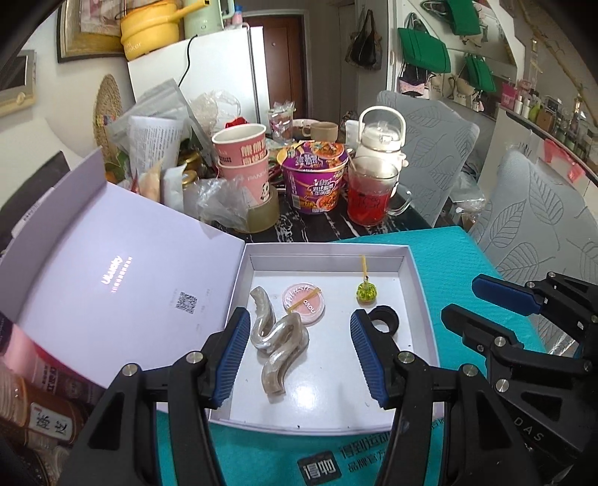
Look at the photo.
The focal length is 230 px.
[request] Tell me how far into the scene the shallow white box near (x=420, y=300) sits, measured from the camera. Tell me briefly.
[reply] Around 239mm.
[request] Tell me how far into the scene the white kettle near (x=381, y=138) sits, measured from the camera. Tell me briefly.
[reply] Around 356mm.
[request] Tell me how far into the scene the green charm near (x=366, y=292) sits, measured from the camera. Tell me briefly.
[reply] Around 275mm.
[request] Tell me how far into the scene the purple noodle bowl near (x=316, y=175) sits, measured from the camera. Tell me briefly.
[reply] Around 368mm.
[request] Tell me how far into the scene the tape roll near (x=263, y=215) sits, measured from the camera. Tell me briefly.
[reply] Around 400mm.
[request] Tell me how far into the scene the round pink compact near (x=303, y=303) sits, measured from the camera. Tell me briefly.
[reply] Around 283mm.
